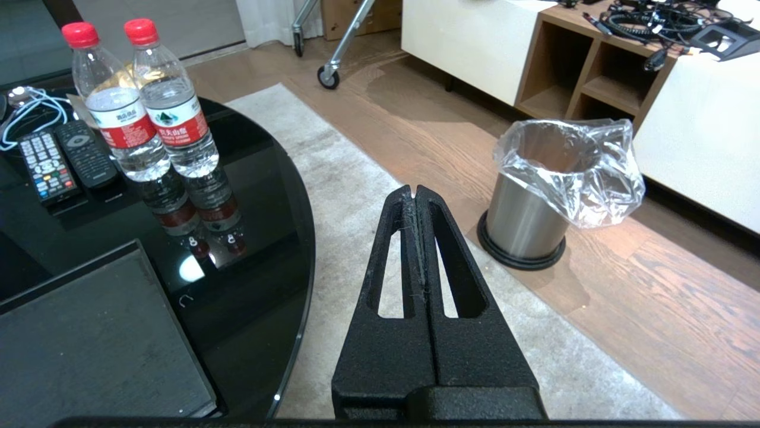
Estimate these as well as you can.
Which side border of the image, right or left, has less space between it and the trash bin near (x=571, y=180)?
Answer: right
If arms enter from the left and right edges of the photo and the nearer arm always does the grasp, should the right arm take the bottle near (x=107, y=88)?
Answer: no
